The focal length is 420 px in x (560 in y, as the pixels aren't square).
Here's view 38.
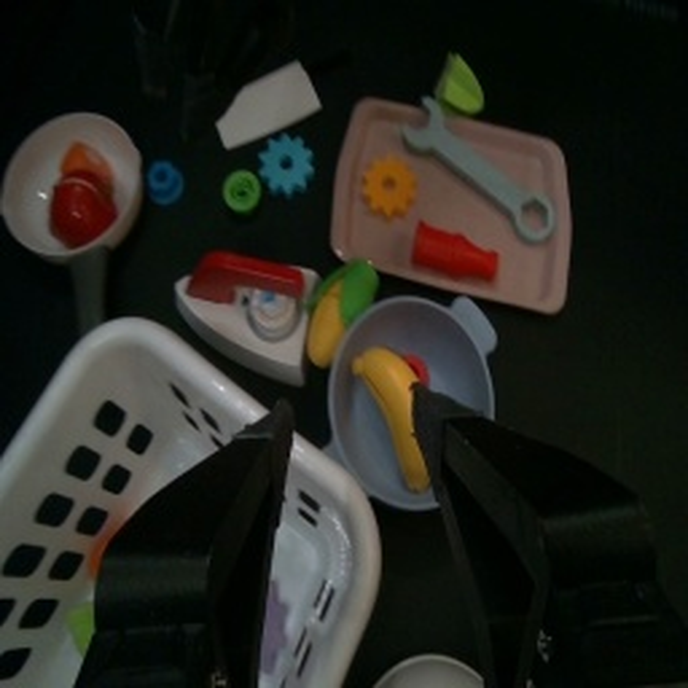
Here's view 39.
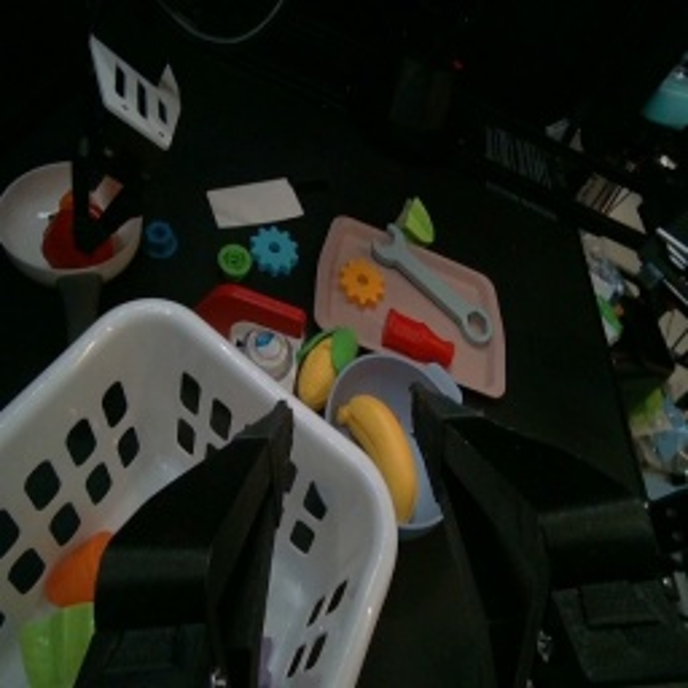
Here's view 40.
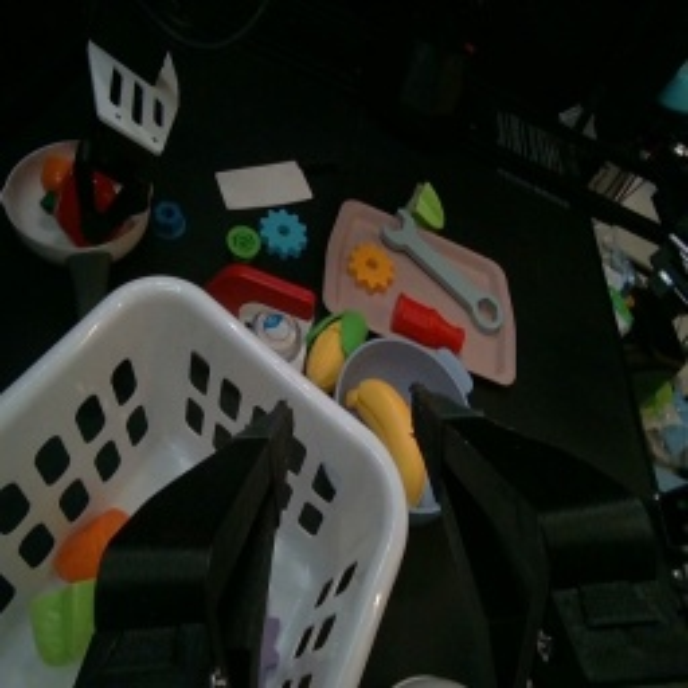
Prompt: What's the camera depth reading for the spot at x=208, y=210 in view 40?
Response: 479 millimeters

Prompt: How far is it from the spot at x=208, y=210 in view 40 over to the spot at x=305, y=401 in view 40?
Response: 296 millimeters

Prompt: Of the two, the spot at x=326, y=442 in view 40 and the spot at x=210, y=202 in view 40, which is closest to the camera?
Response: the spot at x=326, y=442 in view 40

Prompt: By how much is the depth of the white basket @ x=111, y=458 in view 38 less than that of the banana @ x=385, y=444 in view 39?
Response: 52 millimeters

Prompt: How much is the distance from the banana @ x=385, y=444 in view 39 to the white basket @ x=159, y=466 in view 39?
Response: 179 millimeters

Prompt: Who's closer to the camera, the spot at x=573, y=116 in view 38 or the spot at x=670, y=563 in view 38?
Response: the spot at x=670, y=563 in view 38

